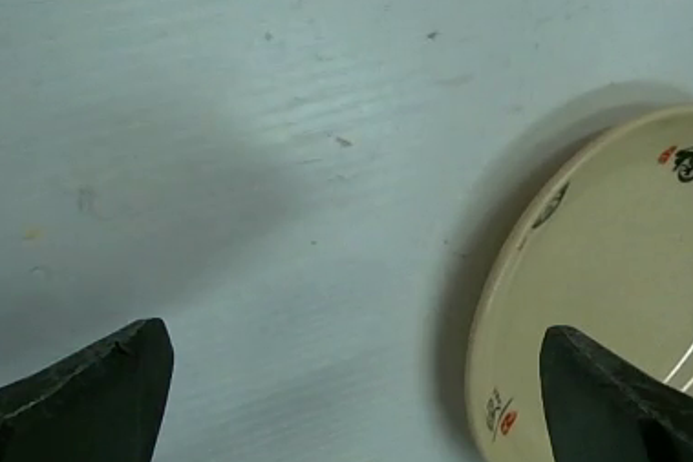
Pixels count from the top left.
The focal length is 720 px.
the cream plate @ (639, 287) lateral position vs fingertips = Right by 102 mm.
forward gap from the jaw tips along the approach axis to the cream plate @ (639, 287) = 80 mm.
